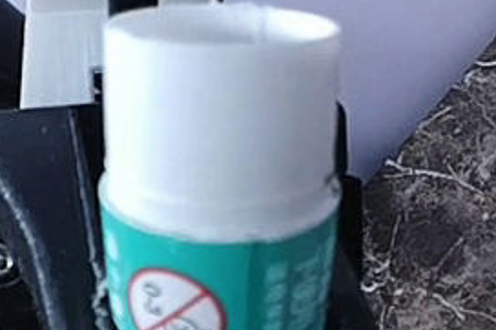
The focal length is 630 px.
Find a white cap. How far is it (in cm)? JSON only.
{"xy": [221, 92], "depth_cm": 5.0}
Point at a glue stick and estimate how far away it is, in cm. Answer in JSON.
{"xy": [221, 188], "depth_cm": 5.3}
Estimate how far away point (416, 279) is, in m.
0.547
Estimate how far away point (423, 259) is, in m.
0.557
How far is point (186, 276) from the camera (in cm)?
5.5
